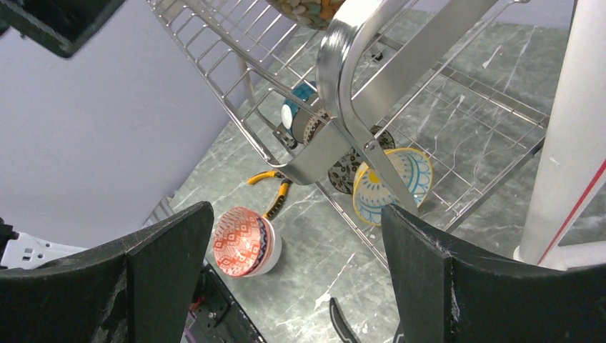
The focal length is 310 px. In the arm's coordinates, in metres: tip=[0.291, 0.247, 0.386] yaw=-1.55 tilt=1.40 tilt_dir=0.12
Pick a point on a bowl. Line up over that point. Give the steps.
Bowl: at (411, 162)
Going straight down, the gripper lands at: (438, 295)
Gap right in the image ~ 0.009 m (measured parallel to the ground, though from here the point appears left of the landing spot)
Gap up in the image ~ 0.167 m
Image right, in the arm's axes = (cos(yaw), sin(yaw)) = (cos(-1.55), sin(-1.55)) = (0.021, -1.000)
Image up, in the arm's axes = (-sin(yaw), cos(yaw)) = (1.000, 0.021)
Move = gap right * image right + gap up * image up = 0.009 * (0.021, -1.000) + 0.167 * (1.000, 0.021) = (0.167, -0.005) m
Goal = tip + move = (0.291, 0.247) + (0.167, -0.005) = (0.458, 0.242) m
Length of the move = sqrt(0.167**2 + (-0.005)**2) = 0.167 m
Lined up already (within 0.02 m)? 0.167 >= 0.02, so no
